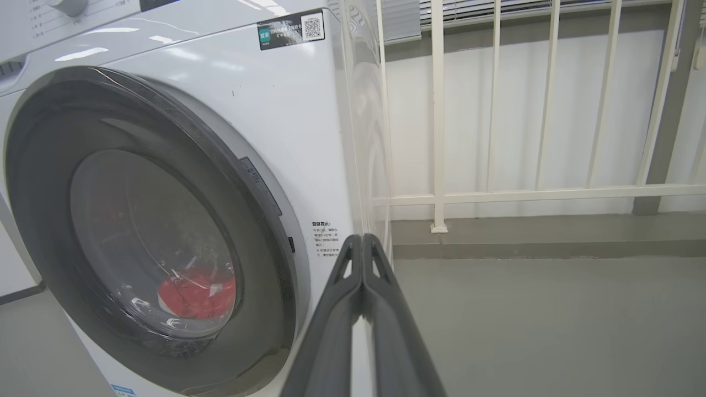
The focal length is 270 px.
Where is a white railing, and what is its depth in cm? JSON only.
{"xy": [641, 189], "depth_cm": 102.6}
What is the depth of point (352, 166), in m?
0.28
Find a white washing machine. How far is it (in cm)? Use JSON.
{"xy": [194, 163], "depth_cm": 26.7}
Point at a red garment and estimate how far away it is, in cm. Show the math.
Pixel: (199, 298)
Endpoints: (195, 318), (198, 268)
Apparent span = sqrt((198 - 195)**2 + (318 - 268)**2) = 50 px
Real span ~ 8.7 cm
Depth = focal length * real span / apparent span = 270 * 8.7 / 50 = 47.0 cm
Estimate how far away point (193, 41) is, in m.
0.27
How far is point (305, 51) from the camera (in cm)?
24.8
